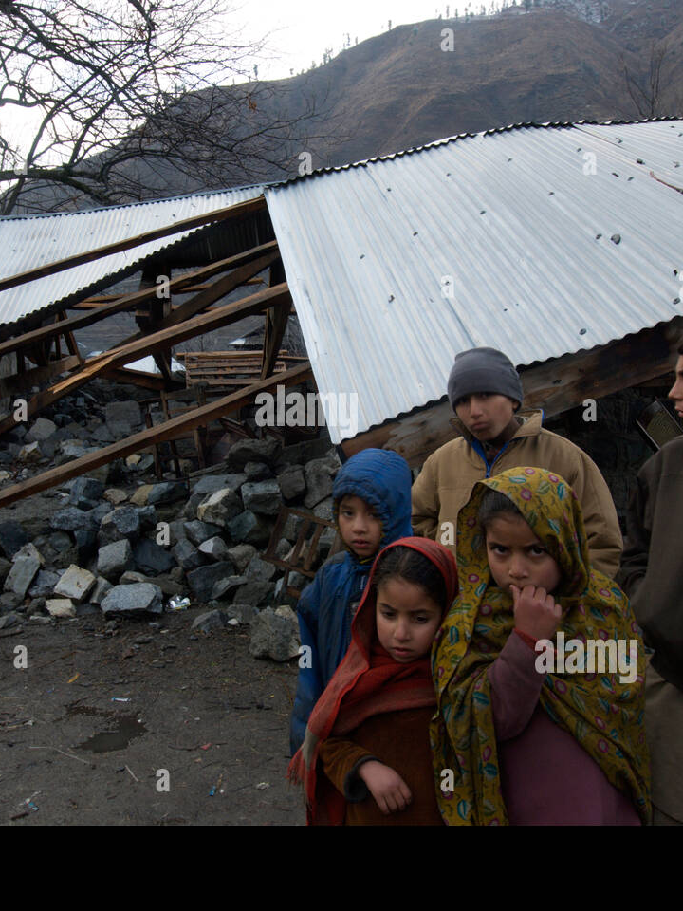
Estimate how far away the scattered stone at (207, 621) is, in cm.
525.4
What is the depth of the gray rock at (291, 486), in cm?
622.7
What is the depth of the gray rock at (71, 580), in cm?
567.2
